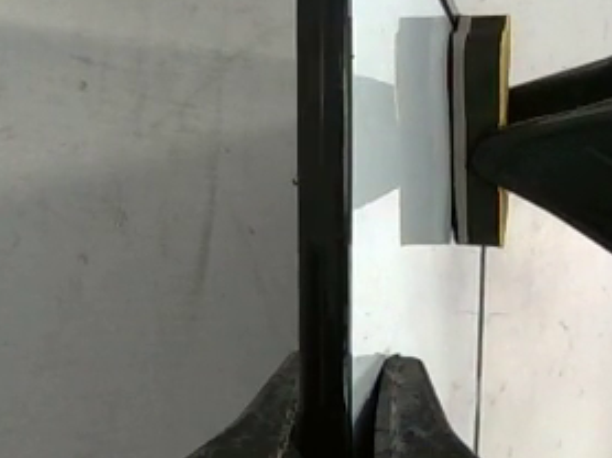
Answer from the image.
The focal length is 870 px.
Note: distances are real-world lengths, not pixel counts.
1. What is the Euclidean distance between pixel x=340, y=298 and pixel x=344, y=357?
approximately 0.7 centimetres
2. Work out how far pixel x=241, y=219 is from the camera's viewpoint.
approximately 34.8 centimetres
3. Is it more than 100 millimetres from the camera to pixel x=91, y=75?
yes
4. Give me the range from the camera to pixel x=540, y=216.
approximately 57.4 centimetres
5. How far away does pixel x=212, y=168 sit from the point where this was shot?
approximately 33.5 centimetres
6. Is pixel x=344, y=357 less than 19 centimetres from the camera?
yes
